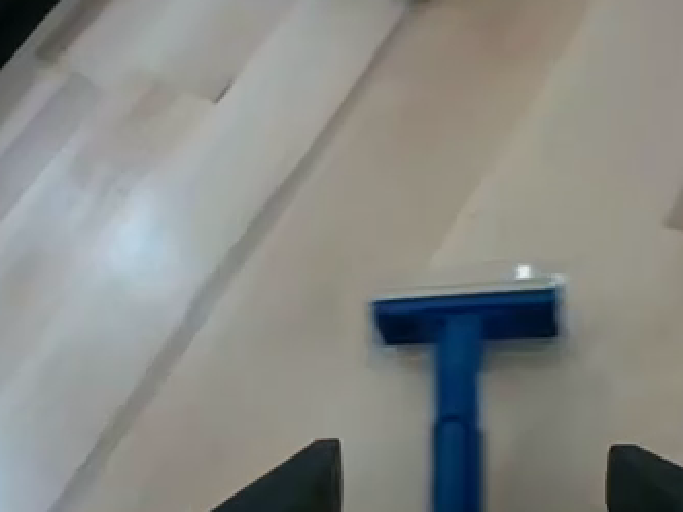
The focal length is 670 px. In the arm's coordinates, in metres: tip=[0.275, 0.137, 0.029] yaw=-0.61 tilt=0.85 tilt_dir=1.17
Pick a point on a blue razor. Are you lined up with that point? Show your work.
Blue razor: at (457, 389)
Going straight down, the gripper lands at: (490, 495)
Gap right in the image ≈ -0.005 m
Gap up in the image ≈ 0.021 m
Image right, in the arm's axes = (cos(yaw), sin(yaw)) = (cos(-0.61), sin(-0.61)) = (0.820, -0.573)
Image up, in the arm's axes = (-sin(yaw), cos(yaw)) = (0.573, 0.820)
Move = gap right · image right + gap up · image up = -0.005 · (0.820, -0.573) + 0.021 · (0.573, 0.820) = (0.008, 0.020) m
Target = tip + move = (0.275, 0.137) + (0.008, 0.020) = (0.283, 0.157) m
Distance to move = √(0.008² + 0.020²) = 0.022 m
Lined up (within 0.02 m)? 0.022 ≥ 0.02, so no
